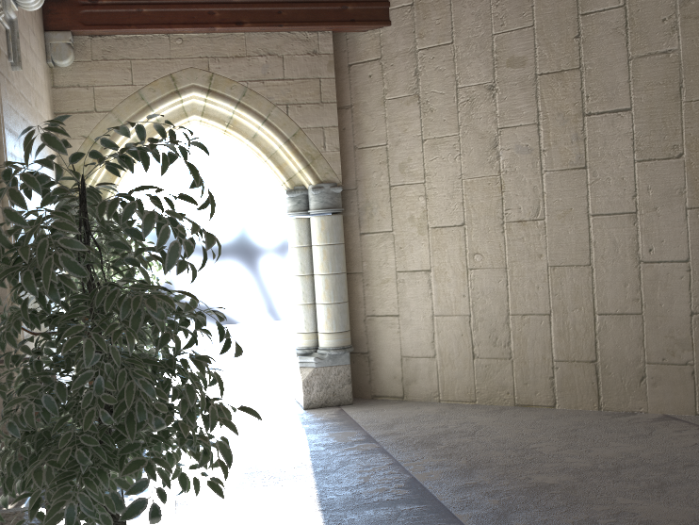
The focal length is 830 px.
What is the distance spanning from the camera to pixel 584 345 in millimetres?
5843

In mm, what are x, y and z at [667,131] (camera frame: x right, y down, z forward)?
(2060, -846, 5487)

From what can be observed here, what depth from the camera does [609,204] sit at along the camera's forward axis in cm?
571

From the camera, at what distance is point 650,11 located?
5517 mm

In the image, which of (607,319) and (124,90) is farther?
(124,90)

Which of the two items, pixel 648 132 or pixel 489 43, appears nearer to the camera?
pixel 648 132

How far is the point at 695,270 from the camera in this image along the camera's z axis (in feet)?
17.8

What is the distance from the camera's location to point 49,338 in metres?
2.00

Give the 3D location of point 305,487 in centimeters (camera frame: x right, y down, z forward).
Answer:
(-23, 119, 437)

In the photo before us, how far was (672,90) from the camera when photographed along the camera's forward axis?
17.9 feet

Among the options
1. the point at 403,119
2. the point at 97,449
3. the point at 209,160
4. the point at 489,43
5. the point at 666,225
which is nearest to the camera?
the point at 97,449

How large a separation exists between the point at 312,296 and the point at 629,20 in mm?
3046

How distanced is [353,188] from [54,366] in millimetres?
4897

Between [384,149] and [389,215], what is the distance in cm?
52

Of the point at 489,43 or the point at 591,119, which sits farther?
the point at 489,43

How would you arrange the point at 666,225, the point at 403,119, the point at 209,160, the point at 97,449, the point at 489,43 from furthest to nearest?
the point at 209,160 > the point at 403,119 > the point at 489,43 > the point at 666,225 > the point at 97,449

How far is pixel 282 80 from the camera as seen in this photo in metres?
6.52

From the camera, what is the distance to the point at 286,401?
698 cm

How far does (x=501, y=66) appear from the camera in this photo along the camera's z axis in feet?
20.0

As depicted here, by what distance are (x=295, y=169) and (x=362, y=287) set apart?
1.09 m

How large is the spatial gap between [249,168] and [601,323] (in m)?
3.99

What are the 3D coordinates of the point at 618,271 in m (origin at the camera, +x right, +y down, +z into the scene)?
(1.83, 0.07, 5.69)

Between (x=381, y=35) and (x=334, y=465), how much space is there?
137 inches
